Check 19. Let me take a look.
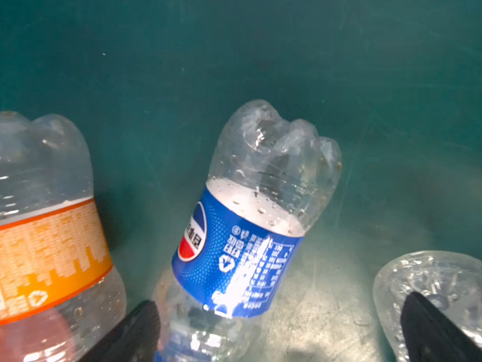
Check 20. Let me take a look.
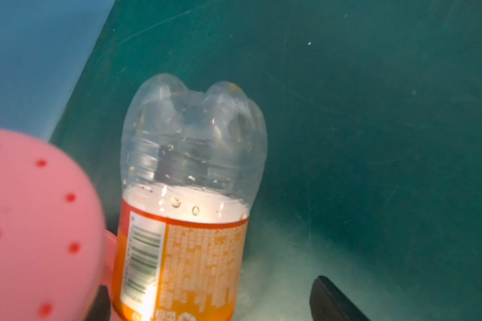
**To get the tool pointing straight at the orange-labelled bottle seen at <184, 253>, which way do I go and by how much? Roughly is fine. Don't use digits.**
left by seven millimetres, up by eighteen millimetres

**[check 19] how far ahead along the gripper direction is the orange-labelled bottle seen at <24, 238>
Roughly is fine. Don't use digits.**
thirty millimetres

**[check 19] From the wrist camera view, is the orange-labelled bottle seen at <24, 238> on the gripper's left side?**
yes

